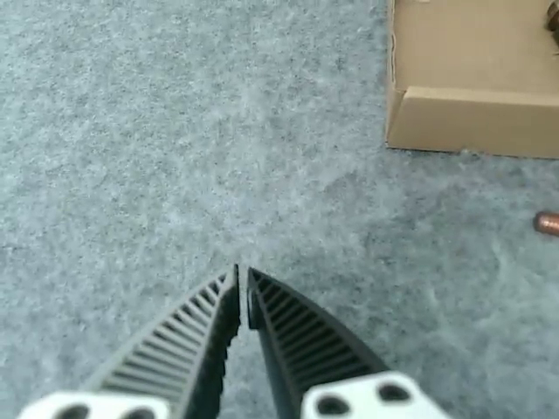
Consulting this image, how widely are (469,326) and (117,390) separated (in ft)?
0.46

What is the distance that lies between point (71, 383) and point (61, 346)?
1.7 cm

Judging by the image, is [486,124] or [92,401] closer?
[92,401]

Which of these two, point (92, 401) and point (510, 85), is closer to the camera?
point (92, 401)

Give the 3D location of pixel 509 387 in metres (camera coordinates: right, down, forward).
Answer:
(0.093, 0.069, 0.154)

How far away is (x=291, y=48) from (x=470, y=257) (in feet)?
0.48

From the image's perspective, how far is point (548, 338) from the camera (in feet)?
0.52

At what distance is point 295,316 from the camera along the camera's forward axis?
0.342 feet

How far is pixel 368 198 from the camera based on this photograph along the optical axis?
7.23 inches

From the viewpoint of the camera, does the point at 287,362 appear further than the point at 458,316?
No

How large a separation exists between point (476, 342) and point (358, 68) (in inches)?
5.88

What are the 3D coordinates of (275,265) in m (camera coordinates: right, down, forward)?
(0.002, 0.025, 0.173)

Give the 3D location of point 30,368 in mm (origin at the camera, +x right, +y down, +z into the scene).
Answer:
(-106, 70, 174)

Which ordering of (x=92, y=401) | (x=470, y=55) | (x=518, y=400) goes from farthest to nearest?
1. (x=470, y=55)
2. (x=518, y=400)
3. (x=92, y=401)

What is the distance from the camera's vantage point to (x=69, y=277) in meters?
0.18

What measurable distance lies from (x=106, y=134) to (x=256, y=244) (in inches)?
4.19

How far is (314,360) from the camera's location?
3.46 inches

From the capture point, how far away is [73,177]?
0.678 ft

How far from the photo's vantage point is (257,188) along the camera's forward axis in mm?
194

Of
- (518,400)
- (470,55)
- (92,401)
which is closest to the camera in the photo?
(92,401)

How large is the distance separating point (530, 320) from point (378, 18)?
0.18 metres

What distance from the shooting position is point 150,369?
3.38 inches

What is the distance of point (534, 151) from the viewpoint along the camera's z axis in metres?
0.18
